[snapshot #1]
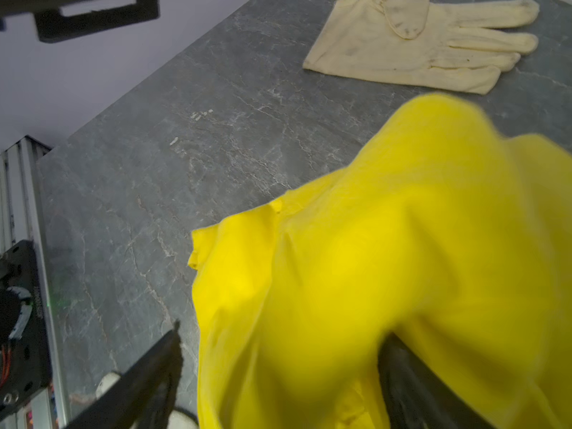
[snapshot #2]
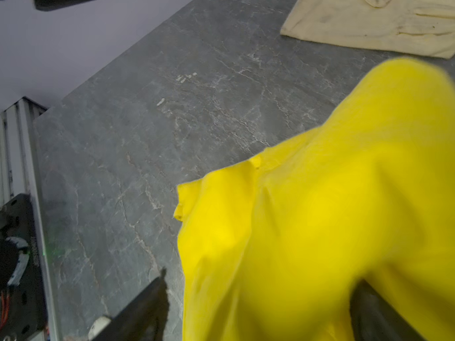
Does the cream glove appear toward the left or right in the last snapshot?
right
